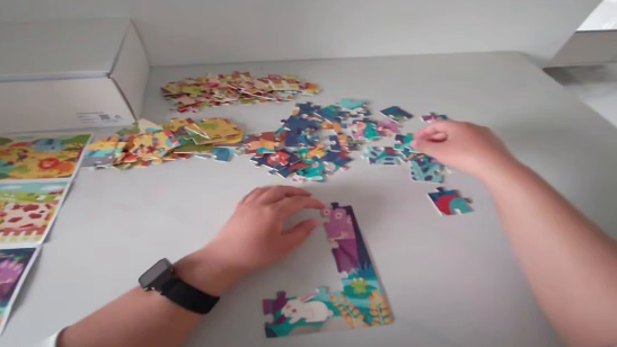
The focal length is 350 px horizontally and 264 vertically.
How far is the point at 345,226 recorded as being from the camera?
0.474m

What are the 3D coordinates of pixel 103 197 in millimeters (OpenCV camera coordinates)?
(-284, 43, 479)

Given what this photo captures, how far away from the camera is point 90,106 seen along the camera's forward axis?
0.556 meters

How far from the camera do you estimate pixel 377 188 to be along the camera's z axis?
1.712 feet

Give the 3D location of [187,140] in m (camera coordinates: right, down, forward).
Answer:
(-0.188, -0.068, 0.538)

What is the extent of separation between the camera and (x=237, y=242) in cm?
36.8

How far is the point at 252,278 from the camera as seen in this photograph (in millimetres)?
411

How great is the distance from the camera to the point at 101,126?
22.03 inches

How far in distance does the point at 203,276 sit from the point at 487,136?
15.16 inches

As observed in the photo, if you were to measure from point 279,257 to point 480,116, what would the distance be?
0.495 m

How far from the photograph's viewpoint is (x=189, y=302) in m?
0.338

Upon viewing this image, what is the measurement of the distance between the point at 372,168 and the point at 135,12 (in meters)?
0.638

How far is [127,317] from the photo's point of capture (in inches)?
11.94

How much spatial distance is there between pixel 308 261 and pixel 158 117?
40.6 centimetres

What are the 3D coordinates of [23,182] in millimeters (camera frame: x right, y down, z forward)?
(-408, 17, 491)

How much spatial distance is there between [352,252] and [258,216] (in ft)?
0.452

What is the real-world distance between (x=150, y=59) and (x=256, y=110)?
0.297m

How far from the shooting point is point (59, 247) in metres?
0.428
